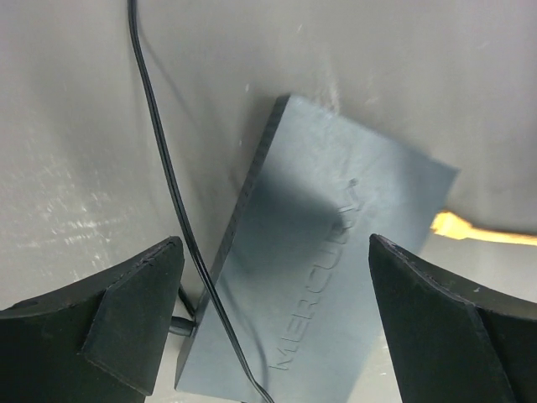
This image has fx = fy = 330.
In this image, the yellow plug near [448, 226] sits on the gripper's right.
